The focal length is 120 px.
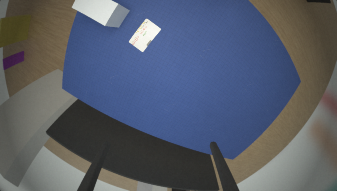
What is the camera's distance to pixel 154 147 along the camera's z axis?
0.654 m

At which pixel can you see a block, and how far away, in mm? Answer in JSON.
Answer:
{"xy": [102, 11], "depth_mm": 198}

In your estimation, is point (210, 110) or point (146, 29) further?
point (210, 110)

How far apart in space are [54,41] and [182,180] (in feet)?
6.877

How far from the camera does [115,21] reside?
0.244m

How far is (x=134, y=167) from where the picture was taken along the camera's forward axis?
48.2 cm

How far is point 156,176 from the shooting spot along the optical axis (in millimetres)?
497

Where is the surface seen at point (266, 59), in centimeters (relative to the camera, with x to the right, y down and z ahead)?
(36.5, -13.2, 32.7)

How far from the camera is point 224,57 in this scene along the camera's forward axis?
0.334m

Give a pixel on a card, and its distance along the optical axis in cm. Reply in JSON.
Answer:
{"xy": [144, 35], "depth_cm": 30.6}

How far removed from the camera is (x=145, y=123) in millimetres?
454

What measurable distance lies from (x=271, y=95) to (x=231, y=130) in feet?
0.821

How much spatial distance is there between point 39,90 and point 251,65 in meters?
1.752

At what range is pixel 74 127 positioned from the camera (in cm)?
45.6

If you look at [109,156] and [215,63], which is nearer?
[215,63]

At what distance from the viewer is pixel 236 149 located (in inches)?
21.90

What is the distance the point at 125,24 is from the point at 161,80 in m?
0.206

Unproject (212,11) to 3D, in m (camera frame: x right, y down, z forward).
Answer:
(0.127, -0.239, 0.271)

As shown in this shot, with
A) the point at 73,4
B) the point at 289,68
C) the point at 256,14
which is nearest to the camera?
the point at 73,4
